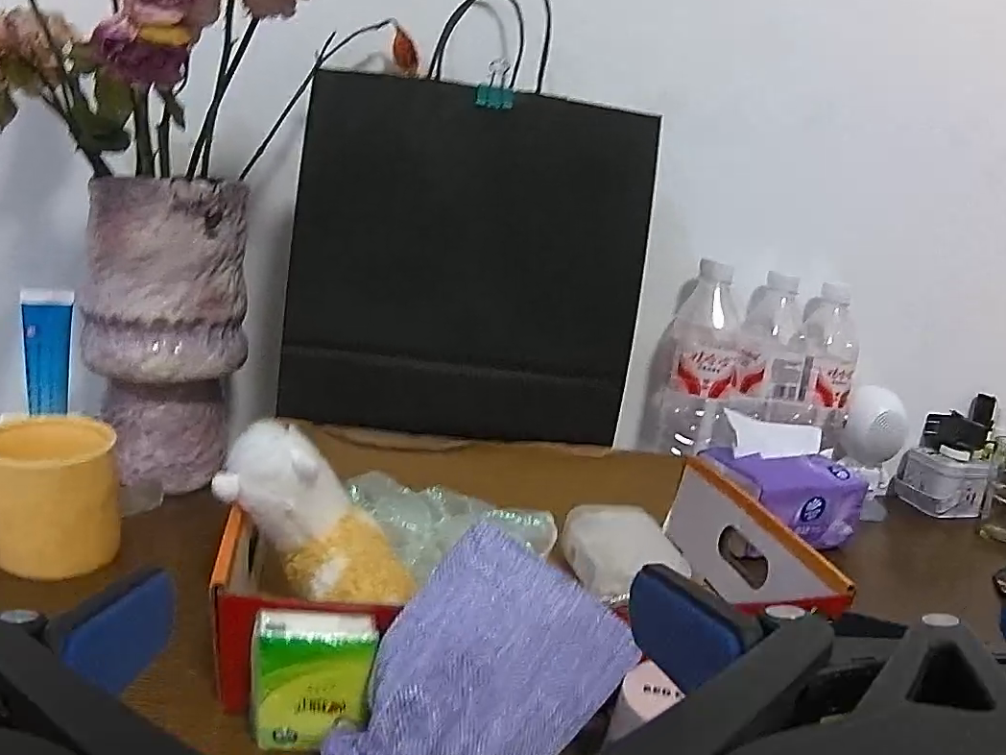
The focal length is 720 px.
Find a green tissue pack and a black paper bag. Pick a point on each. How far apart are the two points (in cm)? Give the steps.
Green tissue pack: pixel (307, 680), depth ≈ 27.6 cm
Black paper bag: pixel (470, 257), depth ≈ 49.8 cm
Offset across the image ≈ 23.0 cm
Depth offset = 49.8 - 27.6 = 22.2 cm
Straight-line distance = √(offset across the image² + depth offset²) = √(23.0² + 22.2²) = 32.0 cm
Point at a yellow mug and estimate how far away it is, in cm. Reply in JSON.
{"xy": [48, 507], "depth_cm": 38.2}
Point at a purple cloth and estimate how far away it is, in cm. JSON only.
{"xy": [490, 661], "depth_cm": 27.2}
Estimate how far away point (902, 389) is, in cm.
68.2
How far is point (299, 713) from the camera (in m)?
0.281
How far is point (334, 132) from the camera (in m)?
0.475
